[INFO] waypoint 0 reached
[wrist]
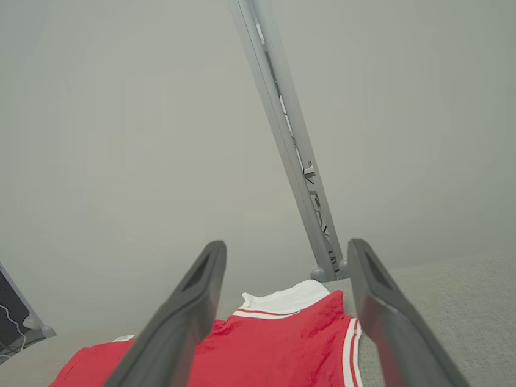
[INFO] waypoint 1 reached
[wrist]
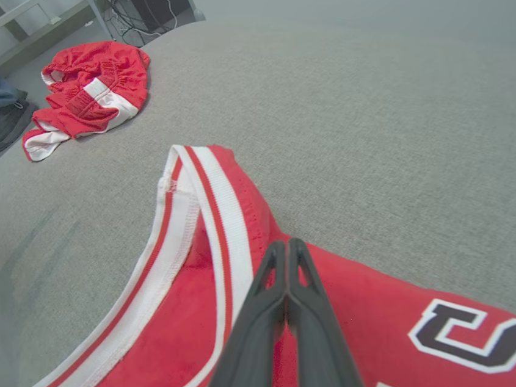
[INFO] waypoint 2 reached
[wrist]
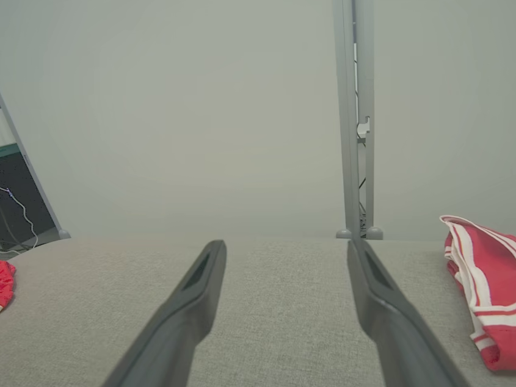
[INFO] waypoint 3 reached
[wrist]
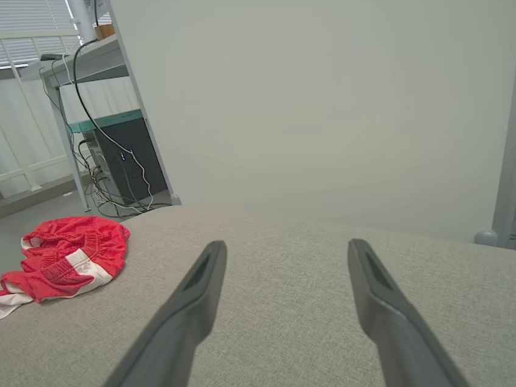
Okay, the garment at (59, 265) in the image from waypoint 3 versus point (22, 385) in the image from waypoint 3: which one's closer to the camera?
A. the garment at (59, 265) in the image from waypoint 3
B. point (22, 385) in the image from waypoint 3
B
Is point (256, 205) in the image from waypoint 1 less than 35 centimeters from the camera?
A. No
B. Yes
B
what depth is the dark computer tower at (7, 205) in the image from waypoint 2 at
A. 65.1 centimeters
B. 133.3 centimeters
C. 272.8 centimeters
B
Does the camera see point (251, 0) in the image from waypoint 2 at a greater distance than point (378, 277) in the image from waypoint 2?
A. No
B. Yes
B
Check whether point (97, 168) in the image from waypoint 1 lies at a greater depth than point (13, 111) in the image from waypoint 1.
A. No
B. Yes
A
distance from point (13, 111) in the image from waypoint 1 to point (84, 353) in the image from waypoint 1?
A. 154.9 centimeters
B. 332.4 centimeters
A
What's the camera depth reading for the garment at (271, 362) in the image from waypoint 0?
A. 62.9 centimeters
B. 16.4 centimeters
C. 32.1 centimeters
C
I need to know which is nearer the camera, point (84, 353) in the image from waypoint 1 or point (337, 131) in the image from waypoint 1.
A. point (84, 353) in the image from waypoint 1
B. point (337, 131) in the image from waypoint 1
A
